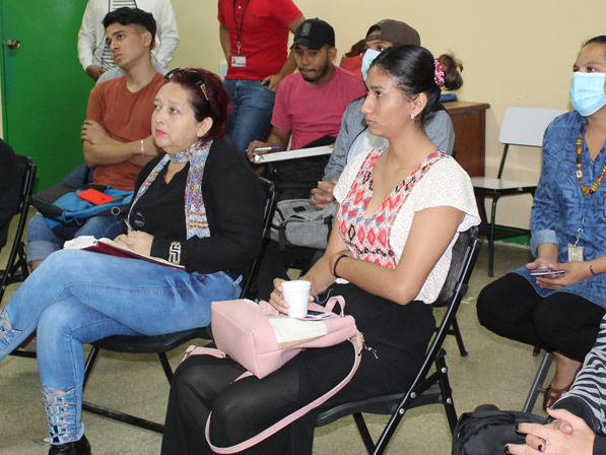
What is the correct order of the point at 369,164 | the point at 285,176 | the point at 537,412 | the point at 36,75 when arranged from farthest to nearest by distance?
the point at 36,75 > the point at 285,176 > the point at 537,412 > the point at 369,164

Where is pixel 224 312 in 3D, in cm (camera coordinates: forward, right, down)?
(224, -20, 22)

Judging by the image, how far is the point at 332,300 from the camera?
91.2 inches

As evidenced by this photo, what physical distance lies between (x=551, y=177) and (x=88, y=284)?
1613 mm

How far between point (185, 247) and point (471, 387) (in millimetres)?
1465

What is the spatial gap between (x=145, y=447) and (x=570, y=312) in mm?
1528

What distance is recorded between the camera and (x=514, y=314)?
2797 mm

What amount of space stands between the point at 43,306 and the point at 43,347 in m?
0.15

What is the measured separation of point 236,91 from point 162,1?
144 cm

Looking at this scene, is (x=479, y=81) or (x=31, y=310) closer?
(x=31, y=310)

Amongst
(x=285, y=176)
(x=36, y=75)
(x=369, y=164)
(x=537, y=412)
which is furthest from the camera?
(x=36, y=75)

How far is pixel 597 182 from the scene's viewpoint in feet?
9.53

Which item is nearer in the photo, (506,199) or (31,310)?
(31,310)

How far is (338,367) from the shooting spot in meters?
2.16

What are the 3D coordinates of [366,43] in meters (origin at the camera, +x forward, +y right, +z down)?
(4.53, 0.33, -0.96)

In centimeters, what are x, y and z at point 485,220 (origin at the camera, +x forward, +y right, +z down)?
(601, 127, -5)

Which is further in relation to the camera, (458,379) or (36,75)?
(36,75)

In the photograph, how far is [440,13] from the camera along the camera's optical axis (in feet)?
20.0

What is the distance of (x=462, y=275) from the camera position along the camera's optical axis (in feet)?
7.60

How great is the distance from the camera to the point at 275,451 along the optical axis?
2134 mm

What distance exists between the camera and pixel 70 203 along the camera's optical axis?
3.70 m

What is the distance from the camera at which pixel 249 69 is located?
6220 millimetres

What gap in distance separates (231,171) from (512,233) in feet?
11.7
